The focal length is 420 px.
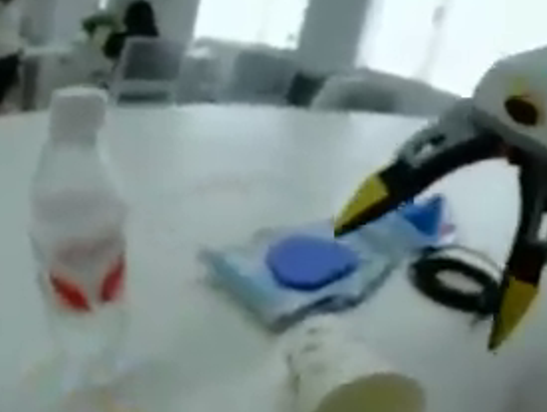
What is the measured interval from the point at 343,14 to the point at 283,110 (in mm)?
2131

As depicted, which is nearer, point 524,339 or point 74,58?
point 524,339

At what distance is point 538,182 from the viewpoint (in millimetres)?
234

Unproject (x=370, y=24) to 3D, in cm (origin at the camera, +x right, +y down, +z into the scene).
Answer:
(66.8, -138.9, 294.9)

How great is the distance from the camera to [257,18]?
12.468 feet

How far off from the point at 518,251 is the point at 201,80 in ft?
10.153

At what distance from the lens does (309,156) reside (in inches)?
34.06

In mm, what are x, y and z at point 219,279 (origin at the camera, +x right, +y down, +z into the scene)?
(-51, 66, 385)

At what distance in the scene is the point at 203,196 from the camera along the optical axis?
57.1 centimetres

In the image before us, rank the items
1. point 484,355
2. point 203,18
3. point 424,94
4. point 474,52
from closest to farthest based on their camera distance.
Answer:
point 484,355
point 474,52
point 424,94
point 203,18

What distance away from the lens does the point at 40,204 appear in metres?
0.195

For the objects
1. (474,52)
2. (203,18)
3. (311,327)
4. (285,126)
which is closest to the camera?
(311,327)

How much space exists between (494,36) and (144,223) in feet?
8.593

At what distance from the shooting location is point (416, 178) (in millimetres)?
267

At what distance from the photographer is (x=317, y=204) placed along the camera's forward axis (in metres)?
0.614

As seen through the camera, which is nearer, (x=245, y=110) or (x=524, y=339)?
(x=524, y=339)

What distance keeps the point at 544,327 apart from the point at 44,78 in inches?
124.90

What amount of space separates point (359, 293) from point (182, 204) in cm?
26.3

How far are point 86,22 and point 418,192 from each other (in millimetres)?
3741

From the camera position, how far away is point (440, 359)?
0.312m

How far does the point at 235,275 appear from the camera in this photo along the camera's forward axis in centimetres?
36.2

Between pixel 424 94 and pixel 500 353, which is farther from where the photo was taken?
pixel 424 94

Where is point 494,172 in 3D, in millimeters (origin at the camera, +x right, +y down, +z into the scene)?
(668, -116, 1166)
